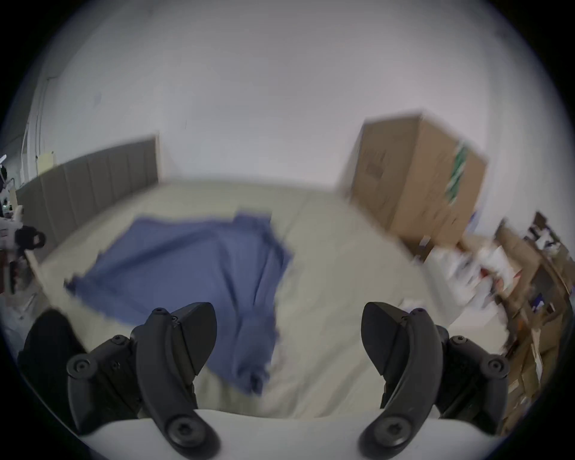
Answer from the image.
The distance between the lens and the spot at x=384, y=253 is 540 millimetres.
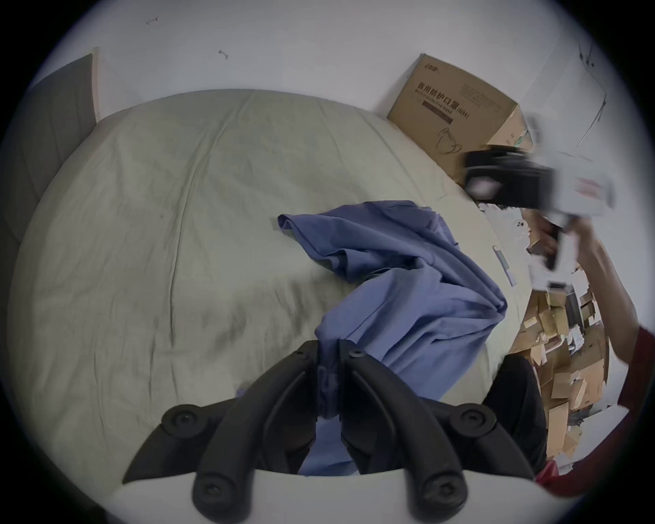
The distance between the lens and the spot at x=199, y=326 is 154 millimetres.
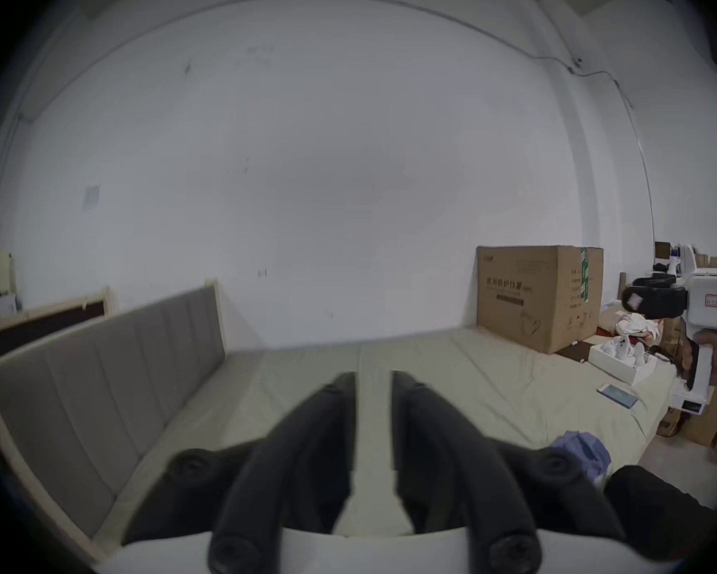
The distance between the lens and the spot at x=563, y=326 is 807 millimetres.
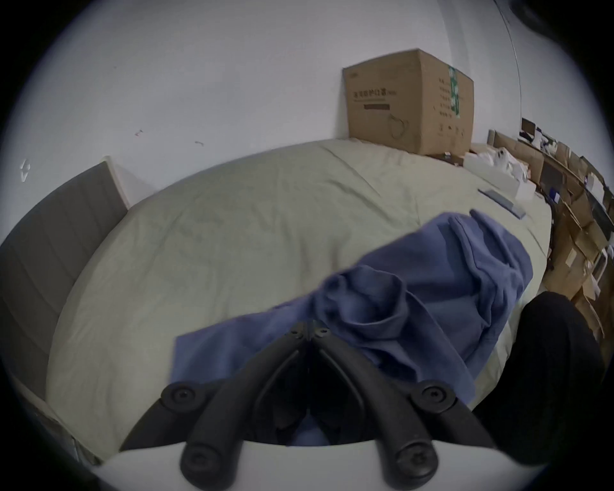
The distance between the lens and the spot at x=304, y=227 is 284 millimetres.
